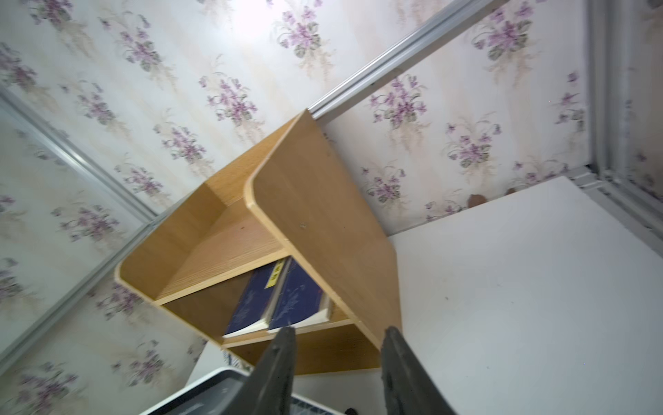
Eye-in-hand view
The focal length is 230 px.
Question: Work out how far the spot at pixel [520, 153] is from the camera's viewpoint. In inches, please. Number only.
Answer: 20.7

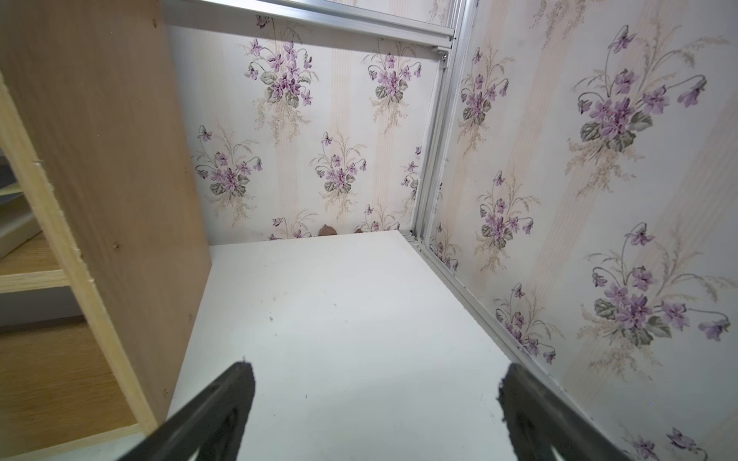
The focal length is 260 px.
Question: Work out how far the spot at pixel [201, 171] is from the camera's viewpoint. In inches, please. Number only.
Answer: 19.0

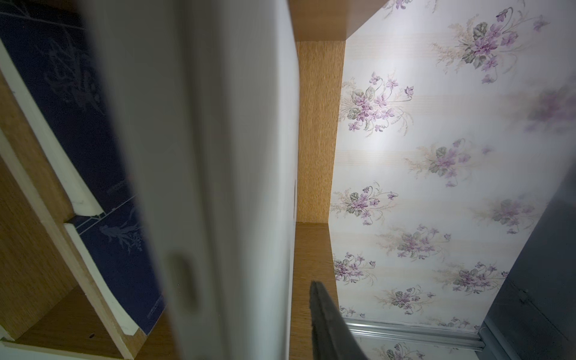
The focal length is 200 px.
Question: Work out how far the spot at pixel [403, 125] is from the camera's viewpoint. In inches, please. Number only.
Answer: 17.7

